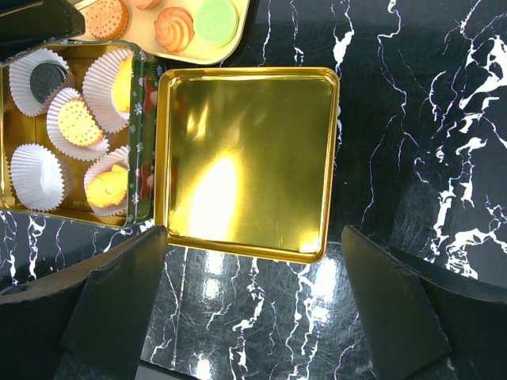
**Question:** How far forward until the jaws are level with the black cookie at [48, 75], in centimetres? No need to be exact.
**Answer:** About 23 centimetres, forward only.

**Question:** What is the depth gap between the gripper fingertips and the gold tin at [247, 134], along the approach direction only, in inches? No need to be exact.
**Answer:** Roughly 6 inches.

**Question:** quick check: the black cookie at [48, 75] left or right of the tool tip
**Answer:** Left, that's it.

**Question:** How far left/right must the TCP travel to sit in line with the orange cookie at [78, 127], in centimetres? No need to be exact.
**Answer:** About 19 centimetres to the left.

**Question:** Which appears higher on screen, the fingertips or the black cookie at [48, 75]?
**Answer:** In the image, the black cookie at [48, 75] appears higher than the fingertips.

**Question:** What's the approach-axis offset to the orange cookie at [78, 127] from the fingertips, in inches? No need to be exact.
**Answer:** Roughly 7 inches ahead of the tips.

